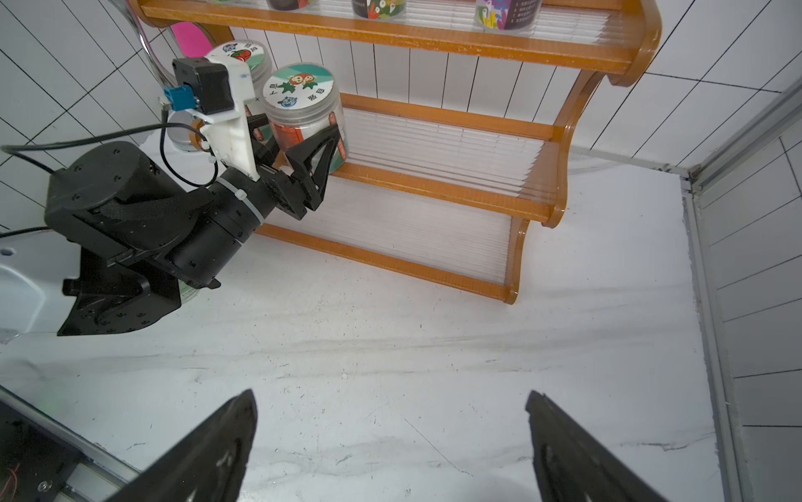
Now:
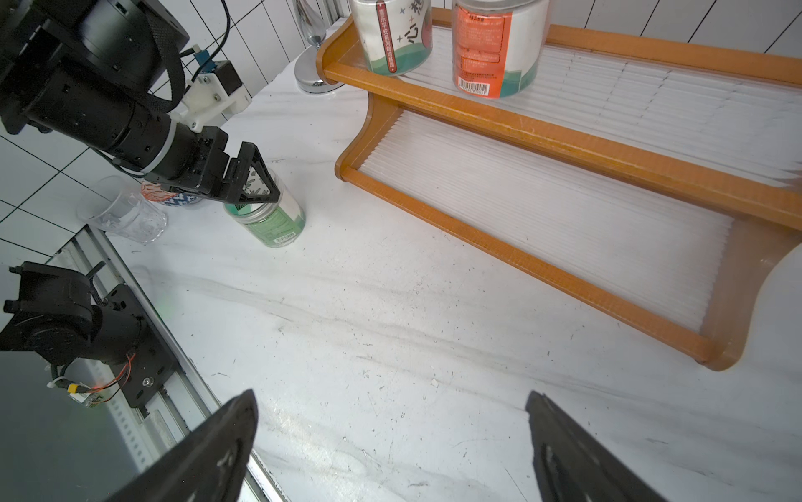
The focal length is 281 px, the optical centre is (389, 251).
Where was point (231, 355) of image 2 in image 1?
[146, 421]
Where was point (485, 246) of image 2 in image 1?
[365, 259]
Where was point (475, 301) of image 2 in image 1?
[365, 304]
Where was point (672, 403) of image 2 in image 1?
[495, 333]
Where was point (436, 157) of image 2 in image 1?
hidden
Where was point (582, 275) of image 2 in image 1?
[434, 264]
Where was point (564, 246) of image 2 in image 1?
[421, 246]
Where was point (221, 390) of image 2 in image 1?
[141, 459]
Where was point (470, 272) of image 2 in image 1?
[358, 283]
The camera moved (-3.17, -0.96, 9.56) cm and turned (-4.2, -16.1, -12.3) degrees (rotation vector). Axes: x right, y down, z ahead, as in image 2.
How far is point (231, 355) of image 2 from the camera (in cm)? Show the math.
Same point in image 1: (146, 421)
Lens distortion: small, but non-square pixels can throw off triangulation
Depth by eye: about 38.2 cm
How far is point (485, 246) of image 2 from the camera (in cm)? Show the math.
Same point in image 1: (365, 259)
Lens distortion: small
Without the rotation = (365, 259) rotated by (4.2, 16.1, 12.3) degrees = (445, 242)
Shift in x = 445 - 485 = -40 px
Pixels from centre = 445 - 389 = 56 px
Depth = (focal length * move right - pixels from centre * move ahead) / shift = (281 * (-3.17) - 56 * 9.56) / (-40) = (-890.77 - 535.36) / (-40) = -1426.13 / (-40) = 35.7 cm
